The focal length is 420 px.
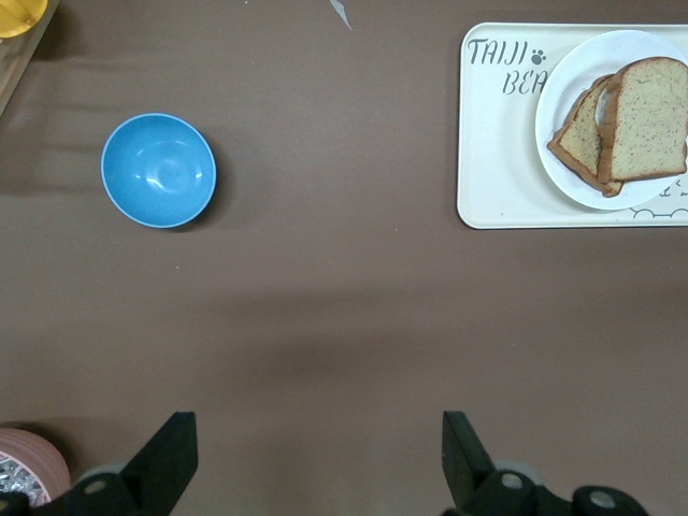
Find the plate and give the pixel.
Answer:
(575, 65)

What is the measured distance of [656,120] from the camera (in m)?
0.511

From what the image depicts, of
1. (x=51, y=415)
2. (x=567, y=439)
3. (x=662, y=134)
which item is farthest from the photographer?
(x=567, y=439)

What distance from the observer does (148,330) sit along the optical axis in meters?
0.570

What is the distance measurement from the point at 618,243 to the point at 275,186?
489 millimetres

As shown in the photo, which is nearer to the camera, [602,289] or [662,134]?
[662,134]

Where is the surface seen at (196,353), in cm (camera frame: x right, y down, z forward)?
(-21.1, 12.6, 57.8)

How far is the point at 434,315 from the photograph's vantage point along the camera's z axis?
0.590 meters

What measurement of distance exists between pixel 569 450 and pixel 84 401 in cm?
71.6

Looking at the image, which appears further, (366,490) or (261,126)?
(366,490)

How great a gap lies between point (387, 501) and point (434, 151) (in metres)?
0.519

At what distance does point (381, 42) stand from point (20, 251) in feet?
1.795

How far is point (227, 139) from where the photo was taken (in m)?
0.541

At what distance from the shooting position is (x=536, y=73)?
0.556 meters

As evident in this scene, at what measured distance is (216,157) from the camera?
0.544 meters

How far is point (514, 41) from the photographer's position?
548mm

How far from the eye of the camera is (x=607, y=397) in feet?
2.032

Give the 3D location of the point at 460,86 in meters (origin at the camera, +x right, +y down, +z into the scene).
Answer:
(0.150, -0.234, 0.550)
